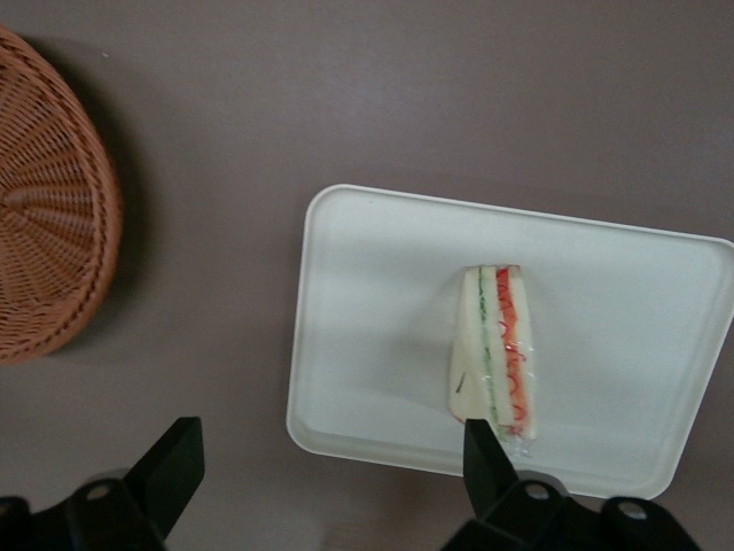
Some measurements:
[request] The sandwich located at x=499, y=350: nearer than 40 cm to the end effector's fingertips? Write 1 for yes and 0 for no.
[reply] 1
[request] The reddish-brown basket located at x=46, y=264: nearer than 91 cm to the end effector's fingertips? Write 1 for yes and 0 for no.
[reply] 1
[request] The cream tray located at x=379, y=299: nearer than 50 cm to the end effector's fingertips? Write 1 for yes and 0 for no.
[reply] 1
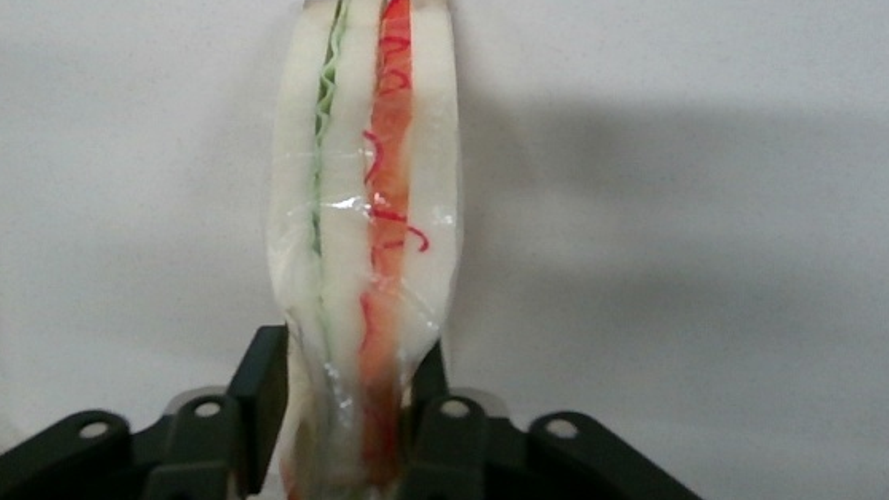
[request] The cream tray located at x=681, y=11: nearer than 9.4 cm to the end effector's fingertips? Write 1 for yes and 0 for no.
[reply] 0
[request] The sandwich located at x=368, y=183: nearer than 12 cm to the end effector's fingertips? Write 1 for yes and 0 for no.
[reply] 1
